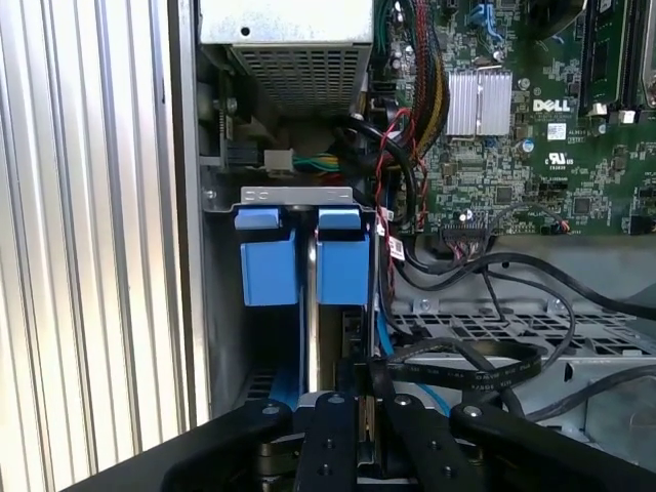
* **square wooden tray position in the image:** Can't see any square wooden tray.
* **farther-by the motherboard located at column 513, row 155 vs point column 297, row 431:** 190 mm.
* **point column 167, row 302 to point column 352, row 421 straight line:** 263 mm.
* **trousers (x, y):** Trousers not found.
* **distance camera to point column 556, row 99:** 288 mm.
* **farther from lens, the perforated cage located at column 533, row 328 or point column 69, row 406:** Point column 69, row 406.
